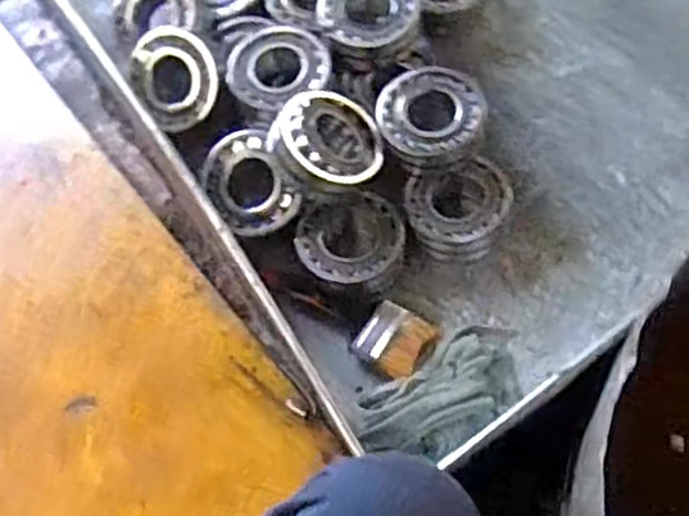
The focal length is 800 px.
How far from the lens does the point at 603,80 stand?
36.41 inches

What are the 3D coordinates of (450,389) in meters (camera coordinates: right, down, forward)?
(0.102, 0.125, 0.752)

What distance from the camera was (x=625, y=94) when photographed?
35.81 inches

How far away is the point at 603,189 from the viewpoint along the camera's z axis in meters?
0.87

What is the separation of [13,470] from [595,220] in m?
0.72

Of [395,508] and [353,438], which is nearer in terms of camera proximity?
[395,508]

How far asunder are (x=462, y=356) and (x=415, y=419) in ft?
0.30

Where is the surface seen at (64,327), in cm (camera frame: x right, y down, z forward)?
(-34.5, 8.8, 100.8)

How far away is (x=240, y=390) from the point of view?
936 millimetres

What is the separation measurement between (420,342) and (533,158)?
0.866ft

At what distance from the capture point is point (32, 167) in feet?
3.63

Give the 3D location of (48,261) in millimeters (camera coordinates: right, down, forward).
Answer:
(-377, 5, 1043)

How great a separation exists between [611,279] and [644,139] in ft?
0.59

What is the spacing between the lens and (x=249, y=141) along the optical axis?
86.7cm

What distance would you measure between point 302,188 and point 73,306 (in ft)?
1.18

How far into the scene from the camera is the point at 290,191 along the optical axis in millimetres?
851

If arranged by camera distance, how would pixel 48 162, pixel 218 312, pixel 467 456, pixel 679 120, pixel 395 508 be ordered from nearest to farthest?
pixel 395 508 → pixel 467 456 → pixel 679 120 → pixel 218 312 → pixel 48 162

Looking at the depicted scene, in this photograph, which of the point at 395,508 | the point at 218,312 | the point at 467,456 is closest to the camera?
the point at 395,508

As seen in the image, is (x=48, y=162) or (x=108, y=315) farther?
(x=48, y=162)

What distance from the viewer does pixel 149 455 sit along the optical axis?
0.91 m

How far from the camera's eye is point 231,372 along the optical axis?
94.6 centimetres

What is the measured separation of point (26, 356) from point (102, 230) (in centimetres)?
18.2

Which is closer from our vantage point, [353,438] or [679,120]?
[353,438]
